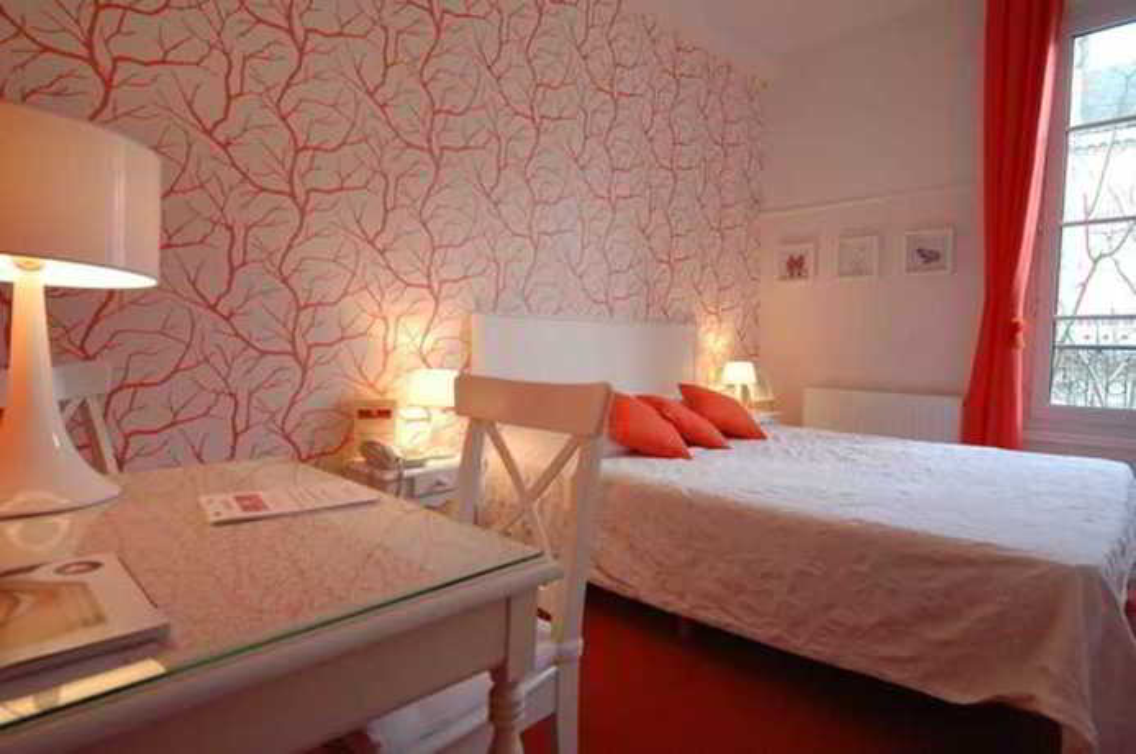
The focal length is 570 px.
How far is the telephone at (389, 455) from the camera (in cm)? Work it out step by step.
Edges: (360, 442), (422, 466)
Physical size across the line of sight ≈ 22.9 cm
Size in the image = sqrt((422 - 360)^2 + (466 - 442)^2) = 66 px
Depth = focal length * physical size / size in the image = 570 * 22.9 / 66 = 197.8 cm
